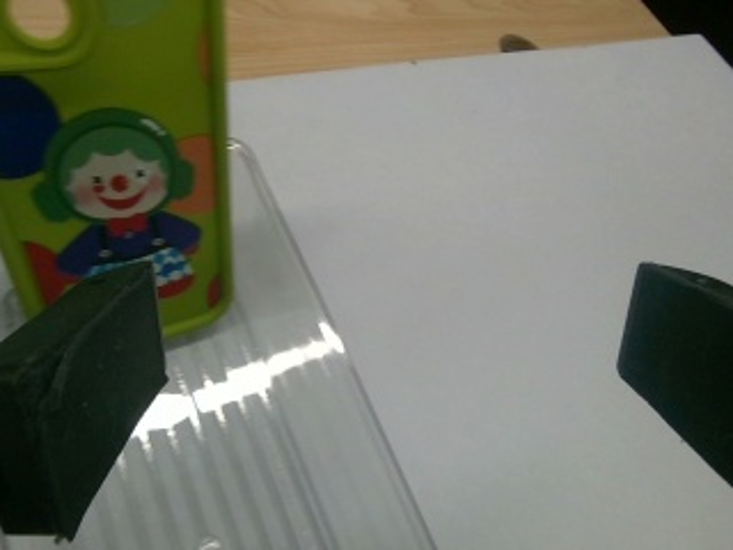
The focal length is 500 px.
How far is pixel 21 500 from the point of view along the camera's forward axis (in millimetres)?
59

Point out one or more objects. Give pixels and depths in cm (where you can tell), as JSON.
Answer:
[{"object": "lime-green phone case", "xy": [111, 173], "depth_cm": 15.0}, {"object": "clear ribbed tray", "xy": [289, 457]}]

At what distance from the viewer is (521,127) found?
1.244 feet

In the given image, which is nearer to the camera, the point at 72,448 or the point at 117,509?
the point at 72,448

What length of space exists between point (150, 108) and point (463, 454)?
0.202 metres

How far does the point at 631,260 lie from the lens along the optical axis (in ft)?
1.157

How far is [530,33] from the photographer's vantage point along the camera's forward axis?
1.592 feet

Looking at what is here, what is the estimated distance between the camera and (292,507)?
20.4 cm

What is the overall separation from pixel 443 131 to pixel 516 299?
0.127 meters

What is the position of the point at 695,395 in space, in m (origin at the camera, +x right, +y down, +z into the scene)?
(0.052, 0.019, 0.082)

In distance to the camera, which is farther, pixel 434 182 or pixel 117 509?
pixel 434 182

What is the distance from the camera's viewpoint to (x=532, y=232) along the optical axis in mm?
331

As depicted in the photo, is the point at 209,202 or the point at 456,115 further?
the point at 456,115

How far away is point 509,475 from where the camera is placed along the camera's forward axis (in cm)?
24.6

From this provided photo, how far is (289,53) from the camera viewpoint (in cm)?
35.8

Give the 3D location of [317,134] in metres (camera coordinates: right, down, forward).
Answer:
(-0.031, -0.087, 0.304)

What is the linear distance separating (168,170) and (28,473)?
0.120 metres

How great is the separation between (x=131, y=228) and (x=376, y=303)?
0.135 meters
